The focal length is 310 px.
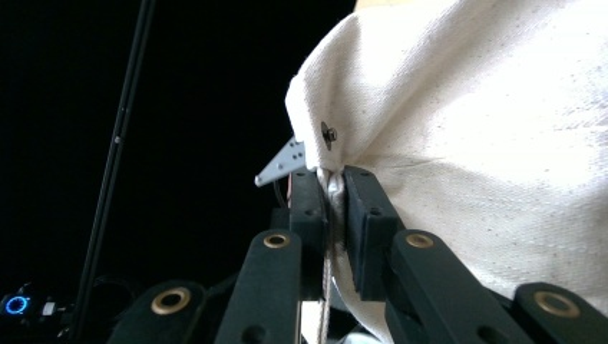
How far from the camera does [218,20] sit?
107.2 cm

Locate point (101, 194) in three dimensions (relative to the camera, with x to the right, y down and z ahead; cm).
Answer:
(-68.4, 7.6, 104.7)

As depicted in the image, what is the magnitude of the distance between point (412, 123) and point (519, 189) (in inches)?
2.61

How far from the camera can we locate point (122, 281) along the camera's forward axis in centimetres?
109.9

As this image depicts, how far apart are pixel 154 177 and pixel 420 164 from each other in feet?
3.63

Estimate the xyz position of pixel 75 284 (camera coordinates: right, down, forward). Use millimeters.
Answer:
(-797, 395, 1080)

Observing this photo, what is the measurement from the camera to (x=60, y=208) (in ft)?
3.31

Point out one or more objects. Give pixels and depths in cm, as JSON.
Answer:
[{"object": "cap", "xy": [488, 129], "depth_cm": 16.7}]

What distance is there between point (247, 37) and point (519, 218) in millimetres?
1134

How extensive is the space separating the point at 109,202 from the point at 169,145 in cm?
27.9

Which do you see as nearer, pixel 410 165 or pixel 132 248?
pixel 410 165

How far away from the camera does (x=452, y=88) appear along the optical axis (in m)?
0.17

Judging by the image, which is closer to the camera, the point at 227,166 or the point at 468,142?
the point at 468,142

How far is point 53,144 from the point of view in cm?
96.2

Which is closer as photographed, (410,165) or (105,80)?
(410,165)

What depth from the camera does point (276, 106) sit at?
124.0cm

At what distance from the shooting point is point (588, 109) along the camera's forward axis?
14.5cm

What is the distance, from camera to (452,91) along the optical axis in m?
0.17
